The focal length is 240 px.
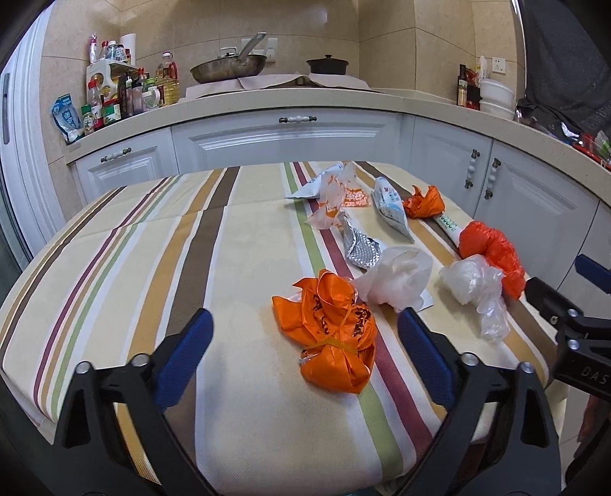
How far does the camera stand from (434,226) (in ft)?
0.89

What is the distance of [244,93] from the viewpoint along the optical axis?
56.0 centimetres

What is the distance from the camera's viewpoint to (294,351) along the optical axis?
14.4 centimetres

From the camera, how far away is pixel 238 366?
133 mm

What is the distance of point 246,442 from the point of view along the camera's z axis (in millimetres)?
92

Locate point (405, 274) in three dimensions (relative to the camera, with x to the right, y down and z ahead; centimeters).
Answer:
(6.4, 1.8, 14.3)

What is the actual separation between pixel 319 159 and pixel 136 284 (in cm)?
69.5

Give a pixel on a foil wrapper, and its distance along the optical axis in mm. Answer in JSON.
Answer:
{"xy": [359, 248], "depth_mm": 217}

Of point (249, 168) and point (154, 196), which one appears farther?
point (249, 168)

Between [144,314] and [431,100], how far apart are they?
116.6 cm

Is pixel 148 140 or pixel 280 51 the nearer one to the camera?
pixel 148 140

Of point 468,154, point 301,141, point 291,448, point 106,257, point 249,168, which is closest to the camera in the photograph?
point 291,448

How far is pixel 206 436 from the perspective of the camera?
9.1 centimetres

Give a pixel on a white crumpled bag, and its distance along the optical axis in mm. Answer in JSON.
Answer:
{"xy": [397, 280], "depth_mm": 143}

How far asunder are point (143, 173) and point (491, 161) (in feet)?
3.34

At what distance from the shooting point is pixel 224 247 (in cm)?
23.9

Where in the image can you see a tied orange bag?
(330,332)

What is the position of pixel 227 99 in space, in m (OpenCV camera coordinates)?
(-0.228, -0.424, 0.554)

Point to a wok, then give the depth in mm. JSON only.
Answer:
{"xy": [228, 68], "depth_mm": 641}

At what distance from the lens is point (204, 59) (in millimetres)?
825

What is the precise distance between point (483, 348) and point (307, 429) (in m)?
0.14

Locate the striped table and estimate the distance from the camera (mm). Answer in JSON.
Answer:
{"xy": [114, 267], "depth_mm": 209}
